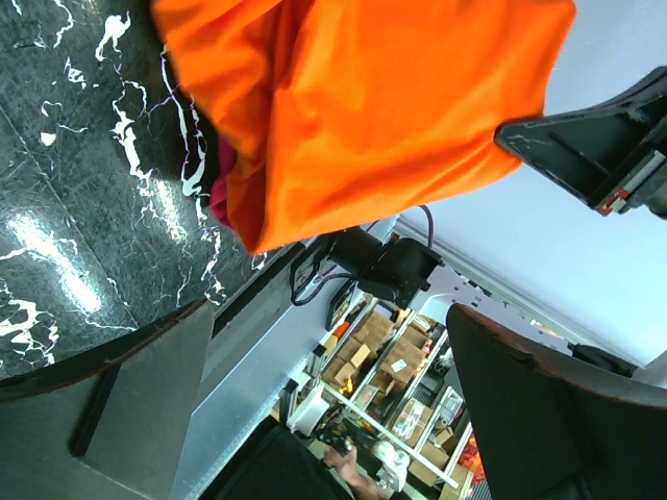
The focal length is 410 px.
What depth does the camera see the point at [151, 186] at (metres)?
~0.243 metres

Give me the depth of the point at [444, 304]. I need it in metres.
~0.508 metres

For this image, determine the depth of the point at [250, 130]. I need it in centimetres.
~22.5 centimetres

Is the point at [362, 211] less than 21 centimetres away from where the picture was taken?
No

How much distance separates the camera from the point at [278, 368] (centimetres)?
~77.6 centimetres

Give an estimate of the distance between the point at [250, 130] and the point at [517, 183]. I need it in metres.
~0.623 metres

